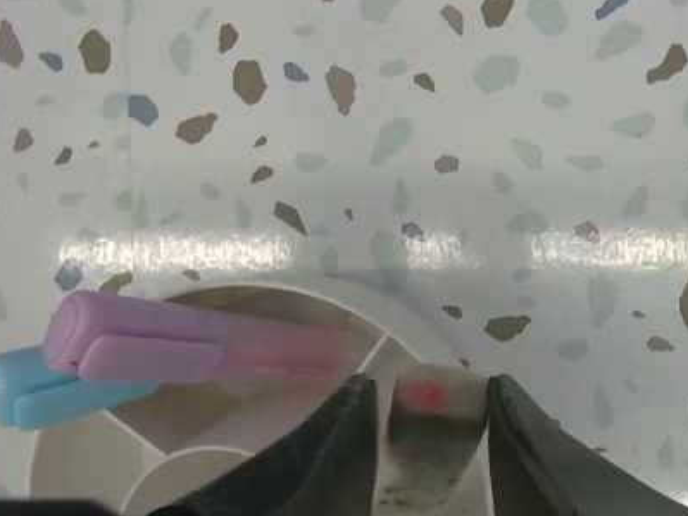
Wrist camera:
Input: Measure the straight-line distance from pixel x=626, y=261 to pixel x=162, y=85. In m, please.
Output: 0.215
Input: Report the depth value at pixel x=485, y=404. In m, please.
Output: 0.129
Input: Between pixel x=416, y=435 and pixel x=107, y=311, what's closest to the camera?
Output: pixel x=416, y=435
